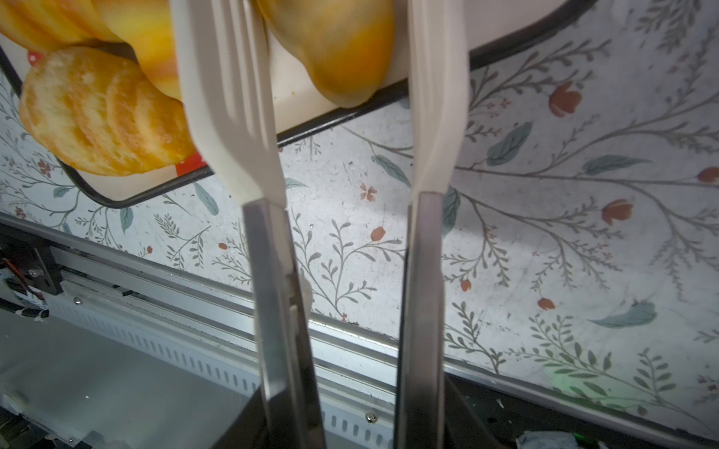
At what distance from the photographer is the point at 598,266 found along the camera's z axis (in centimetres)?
13.0

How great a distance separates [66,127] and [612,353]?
0.321m

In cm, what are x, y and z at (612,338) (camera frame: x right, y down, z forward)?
(14.3, 6.3, 14.0)

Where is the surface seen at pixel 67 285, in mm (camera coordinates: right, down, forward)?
(-337, 73, 291)

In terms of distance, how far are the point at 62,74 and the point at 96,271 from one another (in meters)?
0.226

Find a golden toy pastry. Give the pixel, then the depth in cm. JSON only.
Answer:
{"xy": [334, 51], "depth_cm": 9.0}

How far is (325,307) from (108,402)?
47.0 centimetres

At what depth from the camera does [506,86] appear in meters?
0.114

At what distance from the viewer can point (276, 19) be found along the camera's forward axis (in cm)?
9.4

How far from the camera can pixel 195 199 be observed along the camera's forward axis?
192 millimetres

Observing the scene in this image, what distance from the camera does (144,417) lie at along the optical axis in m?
0.375

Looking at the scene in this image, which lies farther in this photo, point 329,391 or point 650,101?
point 329,391

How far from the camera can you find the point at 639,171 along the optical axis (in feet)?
0.365

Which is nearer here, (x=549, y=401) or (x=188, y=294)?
(x=549, y=401)

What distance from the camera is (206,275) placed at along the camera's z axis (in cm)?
22.0

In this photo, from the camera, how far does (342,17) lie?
8.5 cm

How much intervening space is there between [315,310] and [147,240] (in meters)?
0.167

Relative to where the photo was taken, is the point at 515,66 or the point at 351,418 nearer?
the point at 515,66
